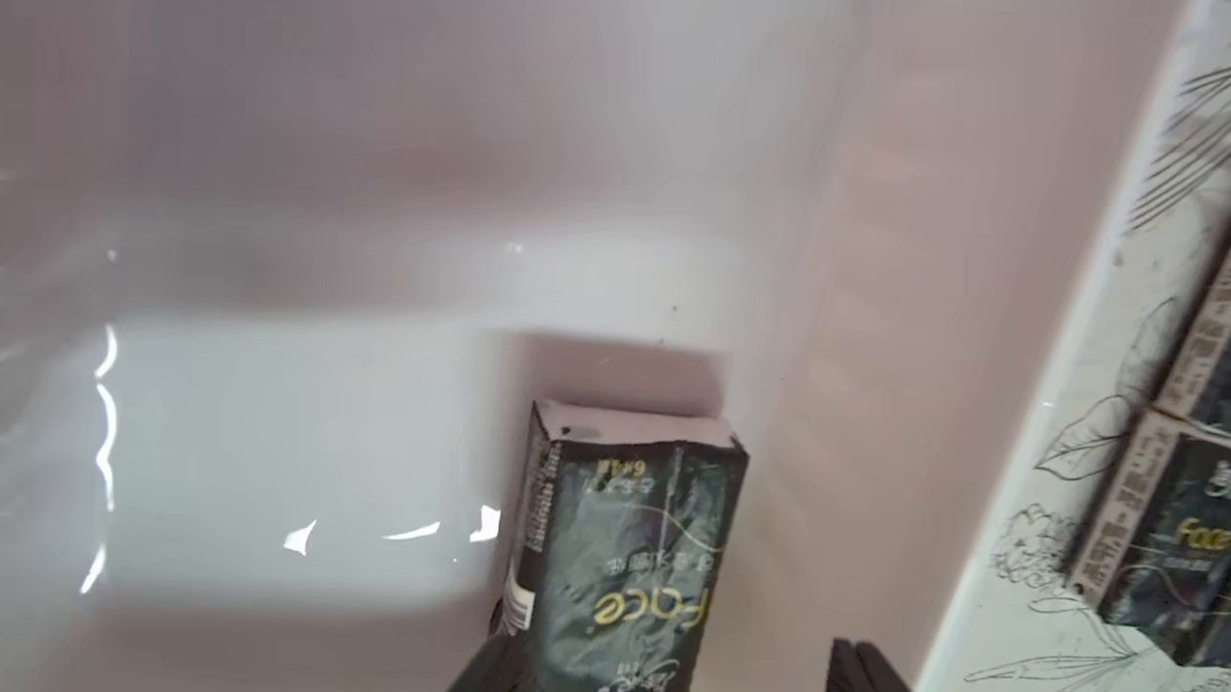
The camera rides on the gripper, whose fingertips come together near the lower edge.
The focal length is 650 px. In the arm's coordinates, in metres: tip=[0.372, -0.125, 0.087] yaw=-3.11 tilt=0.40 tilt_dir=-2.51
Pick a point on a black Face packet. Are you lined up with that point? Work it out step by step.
Black Face packet: pixel (631, 571)
Spot straight below the gripper: (618, 520)
Gap right in the image ≈ 0.003 m
Gap up in the image ≈ -0.012 m
Image right, in the arm's axes = (cos(yaw), sin(yaw)) = (cos(-3.11), sin(-3.11)) = (-1.000, -0.032)
Image up, in the arm's axes = (-sin(yaw), cos(yaw)) = (0.032, -1.000)
Move = gap right × image right + gap up × image up = 0.003 × (-1.000, -0.032) + (-0.012) × (0.032, -1.000) = (-0.003, 0.012) m
Target = tip + move = (0.372, -0.125) + (-0.003, 0.012) = (0.369, -0.113) m
Length of the move = √((-0.003)² + 0.012²) = 0.012 m
Lined up (within 0.02 m)? 0.012 < 0.02, so yes
